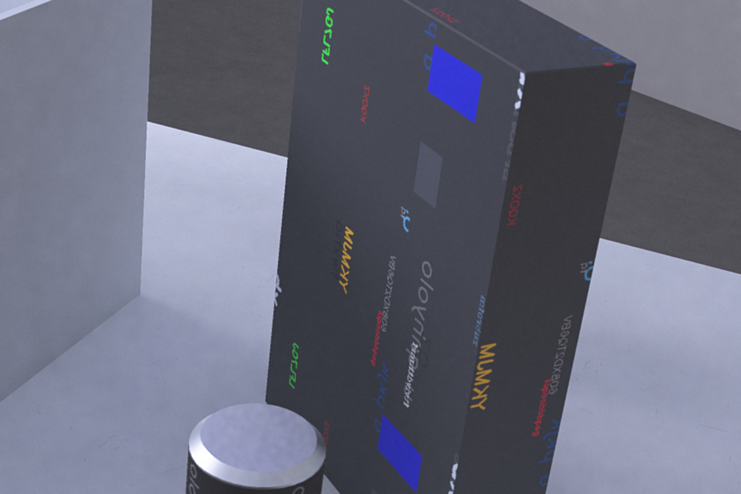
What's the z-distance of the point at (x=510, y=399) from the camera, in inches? 23.6 inches
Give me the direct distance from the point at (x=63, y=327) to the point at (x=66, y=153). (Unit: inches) 4.4 inches
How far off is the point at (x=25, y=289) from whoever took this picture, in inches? 29.3 inches
